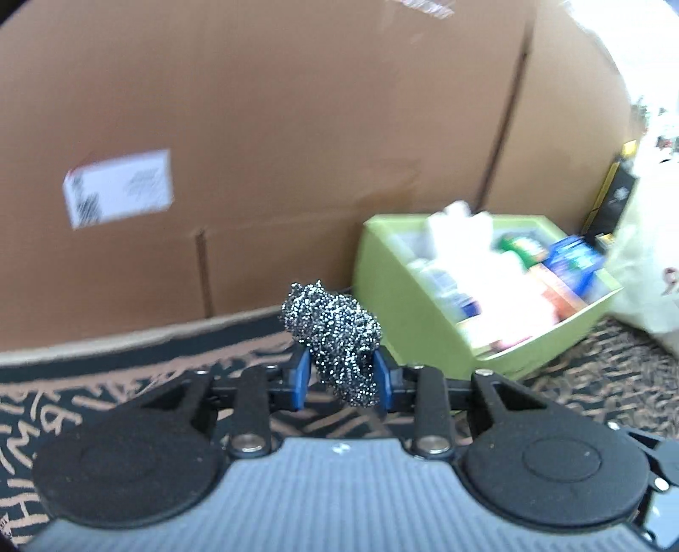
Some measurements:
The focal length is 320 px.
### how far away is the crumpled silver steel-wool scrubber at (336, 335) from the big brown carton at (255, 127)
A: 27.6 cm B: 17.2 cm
B: 17.2 cm

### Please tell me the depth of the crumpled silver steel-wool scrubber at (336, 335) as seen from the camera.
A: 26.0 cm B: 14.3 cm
B: 14.3 cm

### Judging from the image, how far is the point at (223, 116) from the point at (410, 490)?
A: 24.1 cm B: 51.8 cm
A: 24.1 cm

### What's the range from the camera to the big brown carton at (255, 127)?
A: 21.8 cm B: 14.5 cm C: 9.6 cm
A: 21.8 cm

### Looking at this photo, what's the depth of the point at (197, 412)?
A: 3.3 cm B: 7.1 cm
B: 7.1 cm

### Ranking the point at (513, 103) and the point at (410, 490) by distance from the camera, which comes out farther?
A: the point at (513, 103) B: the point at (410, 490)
A: the point at (513, 103)

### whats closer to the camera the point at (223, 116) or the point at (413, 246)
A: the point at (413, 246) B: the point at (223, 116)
B: the point at (223, 116)

